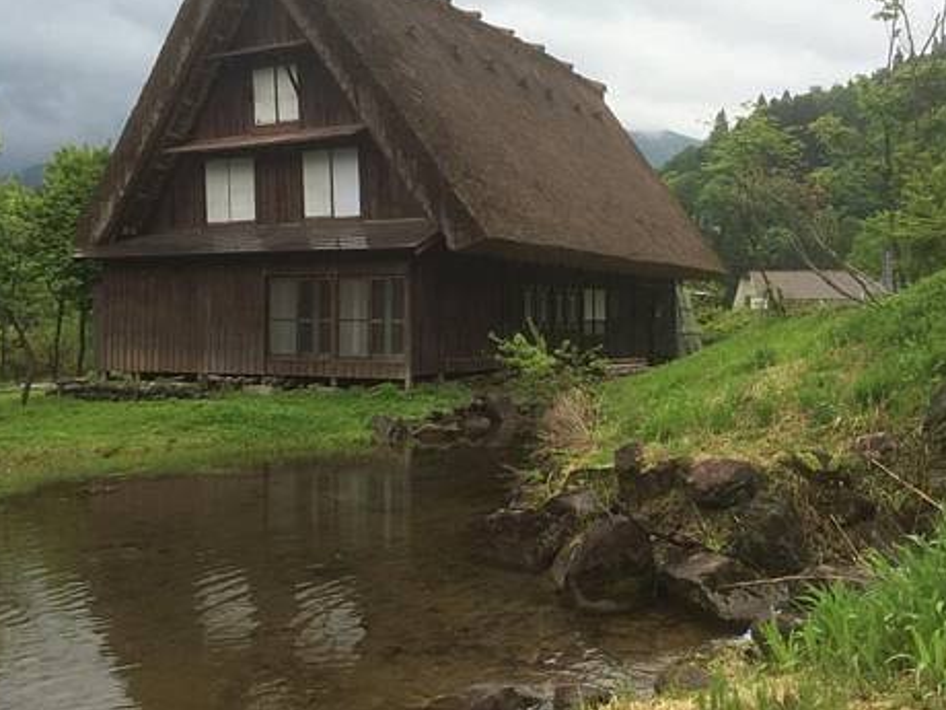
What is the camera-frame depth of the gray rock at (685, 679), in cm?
542.6
